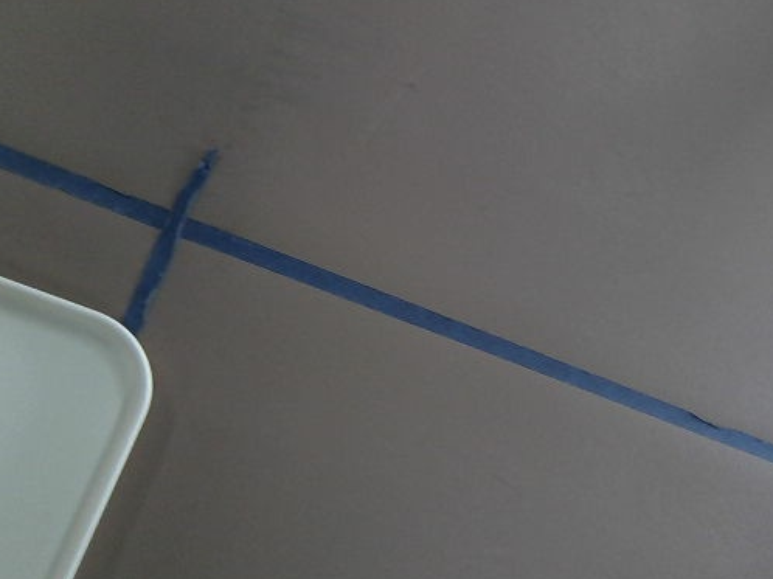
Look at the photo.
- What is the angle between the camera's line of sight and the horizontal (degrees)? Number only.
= 75
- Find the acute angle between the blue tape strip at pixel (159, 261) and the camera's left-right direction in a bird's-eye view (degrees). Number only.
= 69
